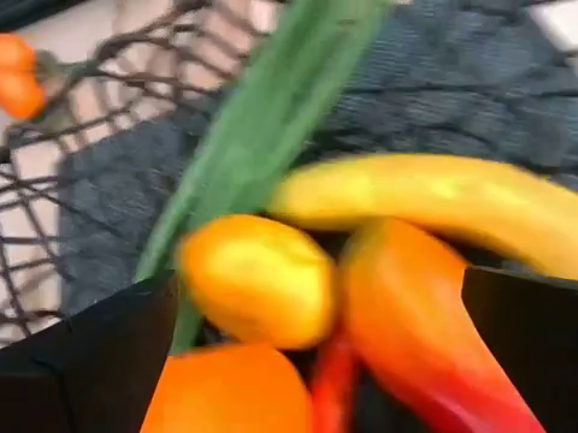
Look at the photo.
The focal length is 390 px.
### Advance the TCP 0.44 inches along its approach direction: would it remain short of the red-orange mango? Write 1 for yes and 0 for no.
1

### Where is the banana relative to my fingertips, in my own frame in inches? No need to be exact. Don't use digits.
Two inches right, then zero inches up, then two inches forward.

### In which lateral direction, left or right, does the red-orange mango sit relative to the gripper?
Right.

